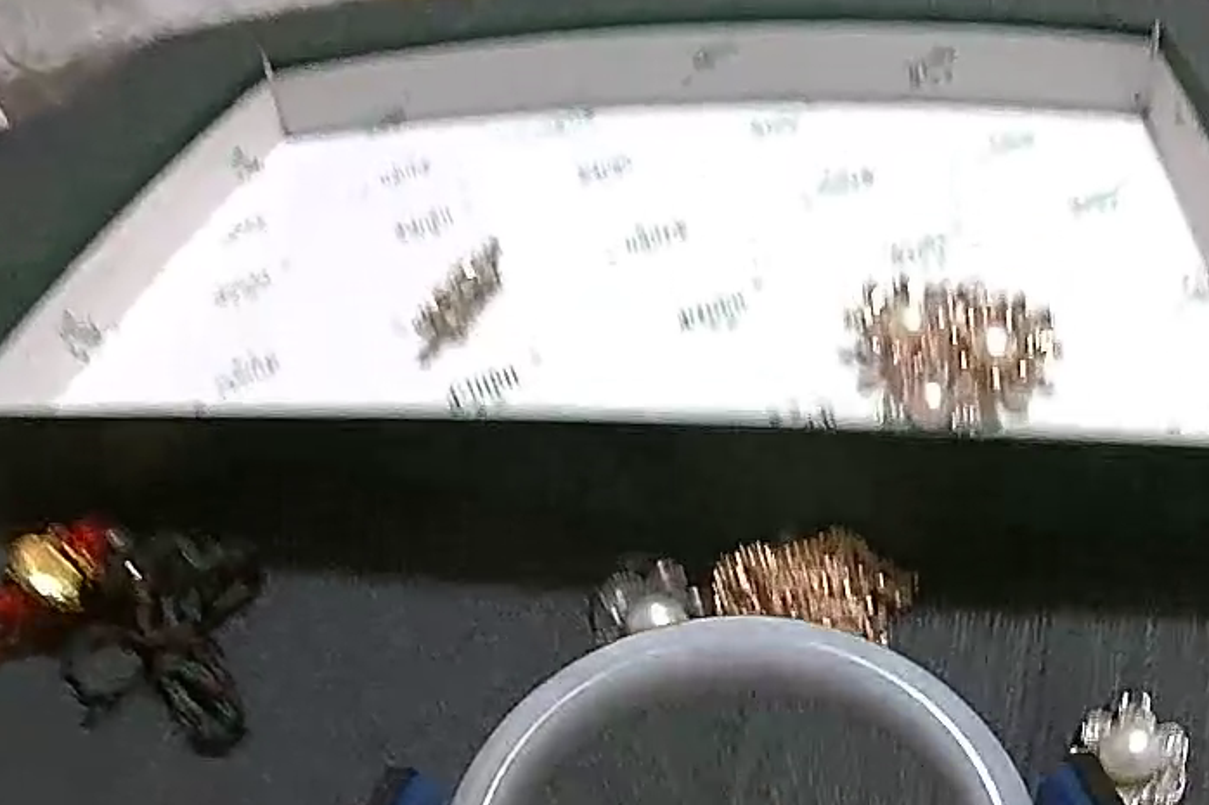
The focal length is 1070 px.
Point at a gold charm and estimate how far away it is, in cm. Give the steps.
Pixel: (828, 577)
Opposite edges: (720, 560), (914, 596)
Size in the image = sqrt((914 - 720)^2 + (596 - 560)^2) = 197 px
True size: about 3.5 cm
Distance from the camera = focal length * true size / size in the image = 1070 * 3.5 / 197 = 19.0 cm
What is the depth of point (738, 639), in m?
0.127
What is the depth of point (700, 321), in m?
0.255
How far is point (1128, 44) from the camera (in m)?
0.306
